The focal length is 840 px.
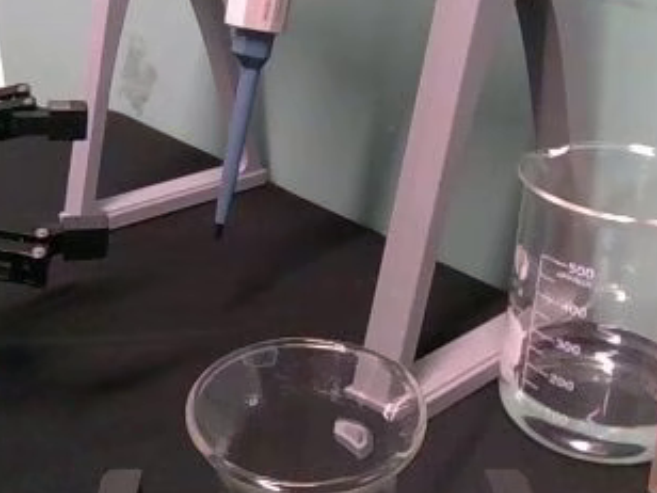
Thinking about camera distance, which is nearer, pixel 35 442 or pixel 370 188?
pixel 35 442

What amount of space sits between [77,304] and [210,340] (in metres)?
0.090

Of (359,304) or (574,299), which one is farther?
(359,304)

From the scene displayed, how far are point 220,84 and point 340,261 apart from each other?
0.175 m

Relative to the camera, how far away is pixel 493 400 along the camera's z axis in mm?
411

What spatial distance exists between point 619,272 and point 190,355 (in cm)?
21.7

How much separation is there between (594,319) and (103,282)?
293 millimetres

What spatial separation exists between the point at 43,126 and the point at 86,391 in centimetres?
13.0

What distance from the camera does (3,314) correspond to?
0.470m

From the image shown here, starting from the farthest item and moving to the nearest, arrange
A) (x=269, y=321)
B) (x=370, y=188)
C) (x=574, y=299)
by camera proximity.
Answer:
(x=370, y=188), (x=269, y=321), (x=574, y=299)

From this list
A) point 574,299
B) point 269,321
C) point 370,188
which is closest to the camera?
point 574,299

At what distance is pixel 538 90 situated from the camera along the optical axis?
1.304 ft

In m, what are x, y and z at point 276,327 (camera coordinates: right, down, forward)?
(-0.030, 0.045, 0.468)

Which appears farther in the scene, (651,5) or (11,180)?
(11,180)

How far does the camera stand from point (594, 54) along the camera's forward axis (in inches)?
16.82

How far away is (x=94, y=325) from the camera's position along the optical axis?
1.514 feet

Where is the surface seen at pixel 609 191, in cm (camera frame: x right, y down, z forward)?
(12.9, -2.6, 39.6)

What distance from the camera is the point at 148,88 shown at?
78.2 cm

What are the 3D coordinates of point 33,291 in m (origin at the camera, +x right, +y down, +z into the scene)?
(-0.178, 0.027, 0.494)

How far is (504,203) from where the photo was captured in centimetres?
49.9

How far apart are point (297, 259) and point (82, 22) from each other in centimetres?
45.4

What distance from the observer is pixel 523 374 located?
14.93 inches

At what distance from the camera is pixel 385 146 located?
564mm
